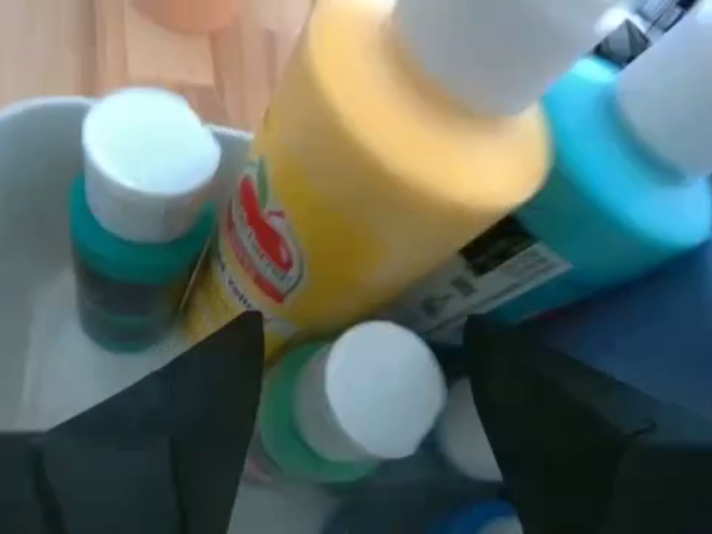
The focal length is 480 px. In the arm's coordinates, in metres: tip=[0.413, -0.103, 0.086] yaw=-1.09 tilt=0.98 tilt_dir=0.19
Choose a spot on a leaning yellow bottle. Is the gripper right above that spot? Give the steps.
Leaning yellow bottle: pixel (392, 193)
Where the gripper would land: (373, 351)
Offset right in the image: about -0.018 m, ignoring height (the point only appears right of the landing spot because of the viewpoint)
Offset up in the image: about 0.006 m
Image right, in the arm's axes = (cos(yaw), sin(yaw)) = (cos(-1.09), sin(-1.09)) = (0.462, -0.887)
Image up, in the arm's axes = (-sin(yaw), cos(yaw)) = (0.887, 0.462)
Move = offset right * image right + offset up * image up = -0.018 * (0.462, -0.887) + 0.006 * (0.887, 0.462) = (-0.003, 0.019) m
Goal = tip + move = (0.413, -0.103) + (-0.003, 0.019) = (0.410, -0.084) m
Distance to move = sqrt((-0.003)^2 + 0.019^2) = 0.019 m
Lined up (within 0.02 m)? 0.019 < 0.02, so yes
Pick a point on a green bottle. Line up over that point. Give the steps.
Green bottle: pixel (346, 399)
Where the gripper would land: (373, 351)
Offset right in the image: about -0.010 m
Offset up in the image: about -0.014 m
Image right, in the arm's axes = (cos(yaw), sin(yaw)) = (cos(-1.09), sin(-1.09)) = (0.462, -0.887)
Image up, in the arm's axes = (-sin(yaw), cos(yaw)) = (0.887, 0.462)
Move = offset right * image right + offset up * image up = -0.010 * (0.462, -0.887) + (-0.014) * (0.887, 0.462) = (-0.017, 0.002) m
Goal = tip + move = (0.413, -0.103) + (-0.017, 0.002) = (0.396, -0.101) m
Distance to move = sqrt((-0.017)^2 + 0.002^2) = 0.017 m
Lined up to begin with (within 0.02 m)? 0.017 < 0.02, so yes
